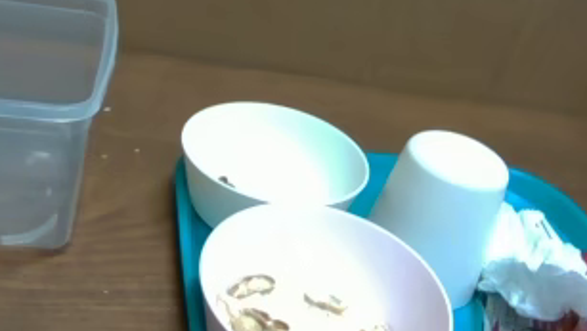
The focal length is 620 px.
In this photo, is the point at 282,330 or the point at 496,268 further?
the point at 496,268

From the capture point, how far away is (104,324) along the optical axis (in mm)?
307

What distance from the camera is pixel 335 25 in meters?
0.62

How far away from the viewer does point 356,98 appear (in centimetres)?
60.7

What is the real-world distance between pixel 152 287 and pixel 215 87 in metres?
0.27

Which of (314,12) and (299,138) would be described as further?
(314,12)

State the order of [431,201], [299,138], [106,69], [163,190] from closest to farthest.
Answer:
[106,69]
[431,201]
[163,190]
[299,138]

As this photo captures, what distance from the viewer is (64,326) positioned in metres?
0.30

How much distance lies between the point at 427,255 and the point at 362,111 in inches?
9.55

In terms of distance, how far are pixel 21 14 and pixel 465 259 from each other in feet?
1.08

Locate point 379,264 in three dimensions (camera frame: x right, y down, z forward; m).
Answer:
(0.044, 0.052, 0.340)

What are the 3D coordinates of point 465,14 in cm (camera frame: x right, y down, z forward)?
(16.7, -15.0, 63.1)

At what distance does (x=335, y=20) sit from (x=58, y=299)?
1.316 ft

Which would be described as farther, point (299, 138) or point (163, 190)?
point (299, 138)

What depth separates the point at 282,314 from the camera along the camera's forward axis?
0.33 meters

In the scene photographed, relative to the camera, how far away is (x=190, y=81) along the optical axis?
1.838 feet

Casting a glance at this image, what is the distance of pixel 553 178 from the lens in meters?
0.56

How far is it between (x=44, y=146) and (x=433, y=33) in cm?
44.9

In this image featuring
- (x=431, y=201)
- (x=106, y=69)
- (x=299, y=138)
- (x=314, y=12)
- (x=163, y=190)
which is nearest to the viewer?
(x=106, y=69)

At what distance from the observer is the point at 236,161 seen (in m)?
0.45

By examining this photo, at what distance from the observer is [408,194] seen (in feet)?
1.17

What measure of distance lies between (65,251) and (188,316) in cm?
8.5

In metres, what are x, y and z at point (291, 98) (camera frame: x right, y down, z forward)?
(-0.004, -0.062, 0.575)
